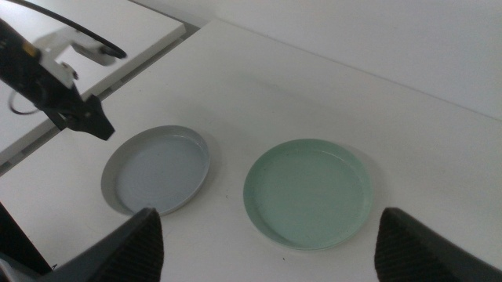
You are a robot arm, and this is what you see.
The depth of the pale mint green bowl at (308,192) is 52.7cm.
For the pale mint green bowl at (308,192), the width is 18.4cm.
